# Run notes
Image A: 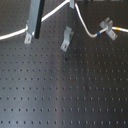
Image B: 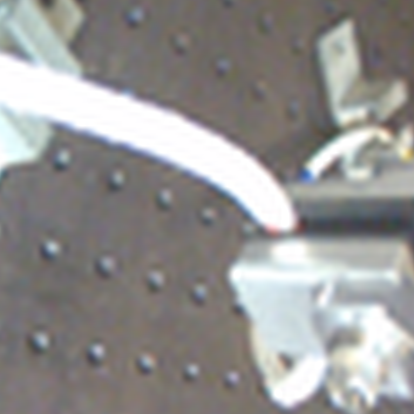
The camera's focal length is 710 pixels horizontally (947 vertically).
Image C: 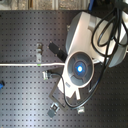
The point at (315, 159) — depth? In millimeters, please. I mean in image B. Approx. 346mm
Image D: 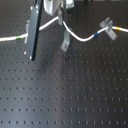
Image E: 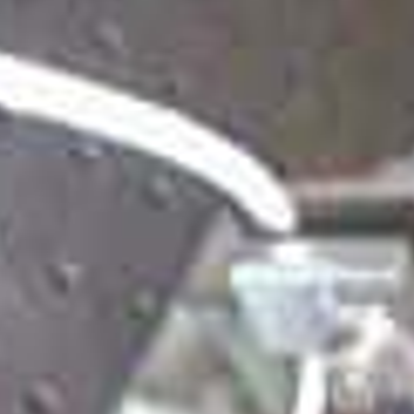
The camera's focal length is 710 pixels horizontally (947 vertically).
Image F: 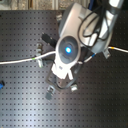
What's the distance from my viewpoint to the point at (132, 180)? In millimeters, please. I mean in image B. Approx. 274mm
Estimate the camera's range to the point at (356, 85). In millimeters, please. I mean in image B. Approx. 371mm
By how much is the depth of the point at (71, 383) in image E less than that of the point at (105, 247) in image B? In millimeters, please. 90mm
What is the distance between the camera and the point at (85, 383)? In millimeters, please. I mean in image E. Approx. 176mm
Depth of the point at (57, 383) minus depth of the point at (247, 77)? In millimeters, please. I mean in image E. Approx. -55mm
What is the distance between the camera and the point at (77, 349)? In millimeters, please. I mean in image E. Approx. 176mm
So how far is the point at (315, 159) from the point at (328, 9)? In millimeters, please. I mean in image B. Approx. 65mm
